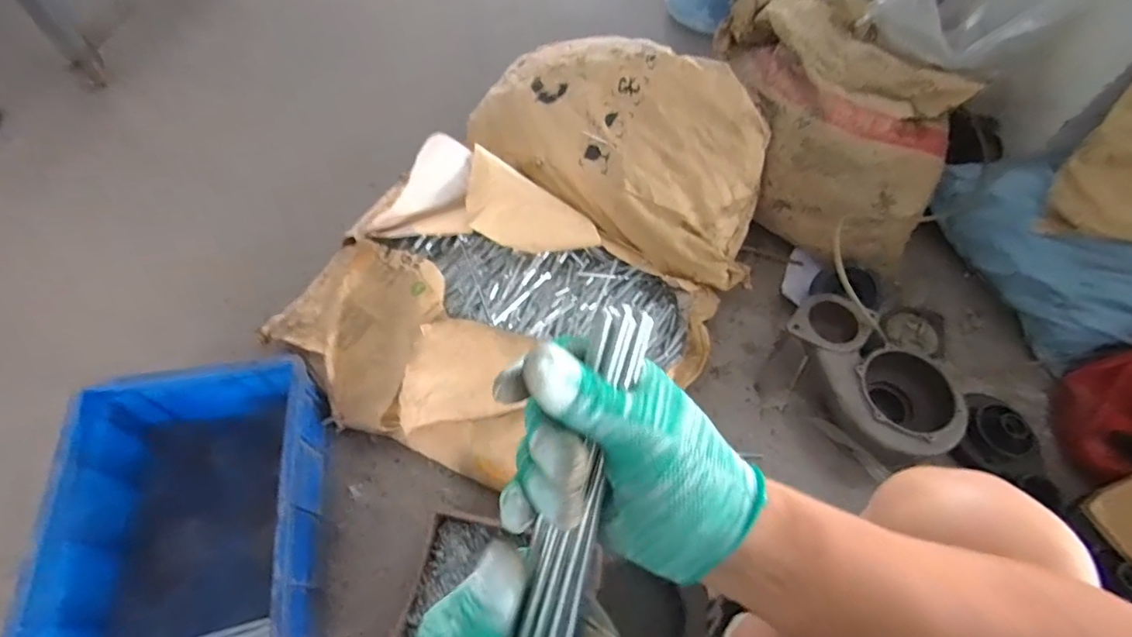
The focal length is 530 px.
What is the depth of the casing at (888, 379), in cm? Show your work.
Edges: (787, 322), (956, 446)
True size ≈ 34.0 cm
Apparent size = √((956 - 787)² + (446 - 322)²) = 210 px
Depth = focal length · true size / apparent size = 530 · 34.0 / 210 = 85.8 cm
